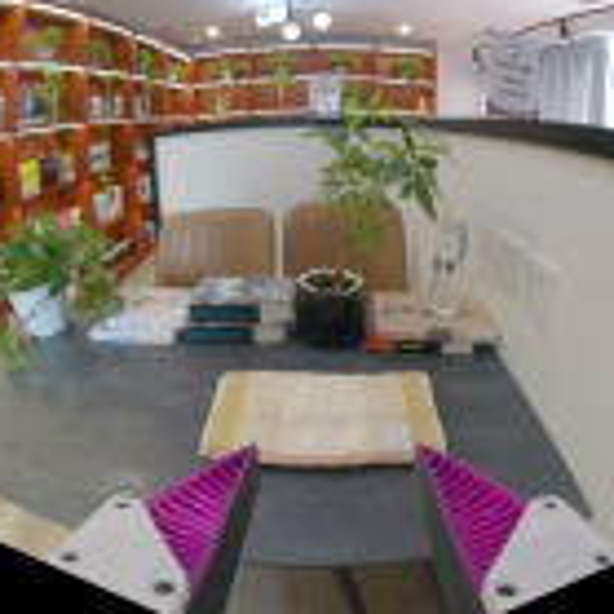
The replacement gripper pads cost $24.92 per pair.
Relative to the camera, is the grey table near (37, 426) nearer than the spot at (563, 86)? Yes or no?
Yes.
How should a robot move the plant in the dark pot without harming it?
Grip it firmly by the pot rather than the leaves or stem, and keep it upright.
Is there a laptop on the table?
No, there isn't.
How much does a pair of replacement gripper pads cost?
A pair of replacement gripper pads costs $24.92.
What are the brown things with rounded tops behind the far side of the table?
Chairs
